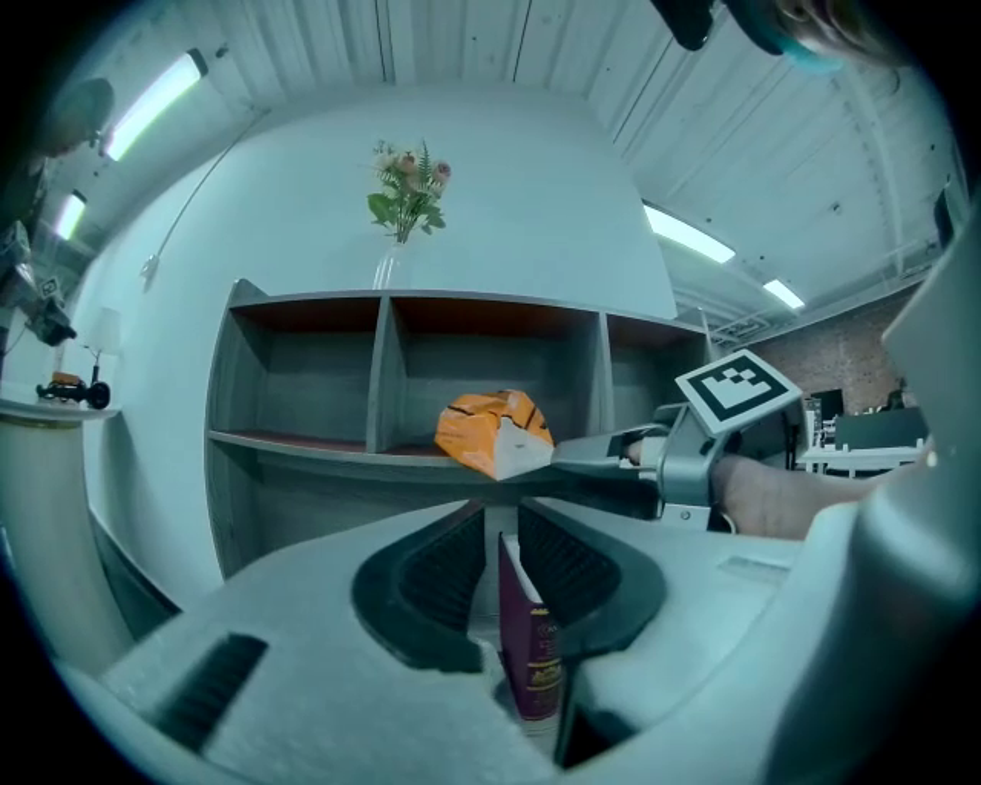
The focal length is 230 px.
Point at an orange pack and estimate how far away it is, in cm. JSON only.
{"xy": [498, 434], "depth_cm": 25.1}
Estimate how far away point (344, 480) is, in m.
0.354
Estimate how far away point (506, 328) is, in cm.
39.7
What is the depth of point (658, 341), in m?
0.416
